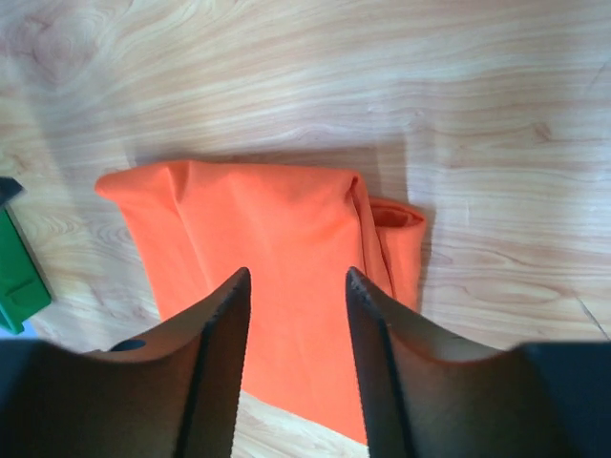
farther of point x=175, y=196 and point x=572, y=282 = point x=175, y=196
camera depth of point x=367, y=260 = 19.3 cm
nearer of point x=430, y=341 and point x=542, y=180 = point x=430, y=341
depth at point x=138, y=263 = 38.1 cm
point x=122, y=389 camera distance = 4.8 cm
